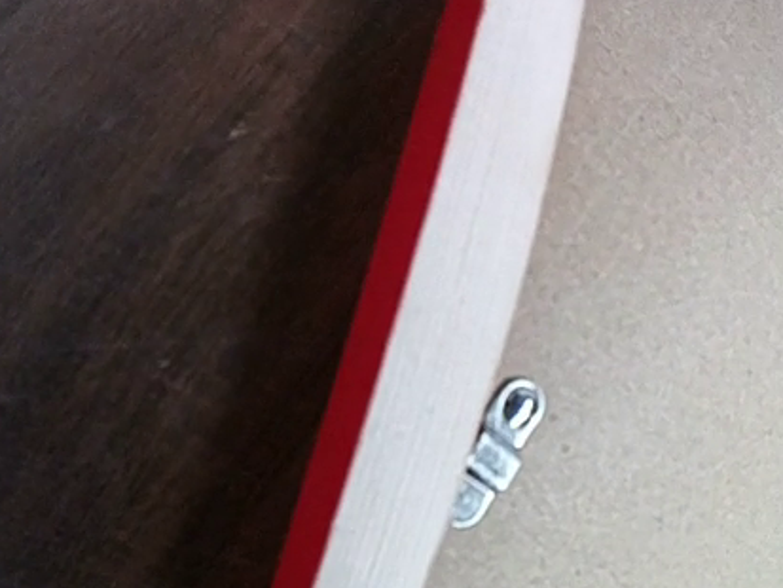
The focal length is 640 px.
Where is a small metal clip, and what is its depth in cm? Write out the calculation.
Pixel: (520, 404)
Opposite edges: (464, 527), (529, 380)
Span in pixels = sqrt((529 - 464)^2 + (527 - 380)^2) = 161 px
Real span ≈ 2.4 cm
Depth = focal length * real span / span in pixels = 640 * 2.4 / 161 = 9.5 cm
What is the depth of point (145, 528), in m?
0.094
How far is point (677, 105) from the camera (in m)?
0.091
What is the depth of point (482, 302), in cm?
8.0
